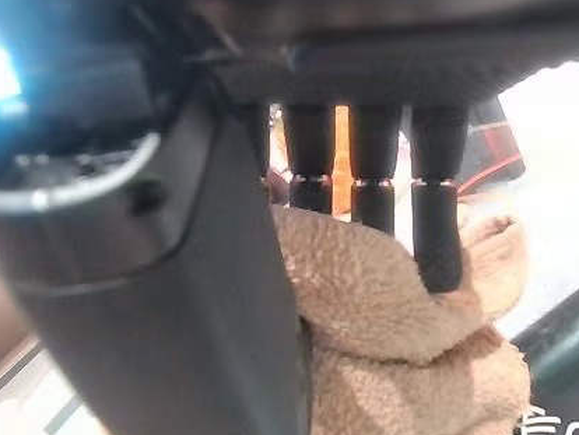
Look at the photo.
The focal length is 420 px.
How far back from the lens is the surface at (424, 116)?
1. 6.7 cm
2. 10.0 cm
2
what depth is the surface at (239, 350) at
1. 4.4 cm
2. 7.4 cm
2
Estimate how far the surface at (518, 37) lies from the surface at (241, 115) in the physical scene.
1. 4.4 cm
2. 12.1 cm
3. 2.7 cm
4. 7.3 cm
1
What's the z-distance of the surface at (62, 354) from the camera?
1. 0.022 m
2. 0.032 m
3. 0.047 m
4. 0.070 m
4
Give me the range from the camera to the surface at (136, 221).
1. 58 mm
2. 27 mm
1
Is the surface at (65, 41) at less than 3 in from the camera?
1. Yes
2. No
1
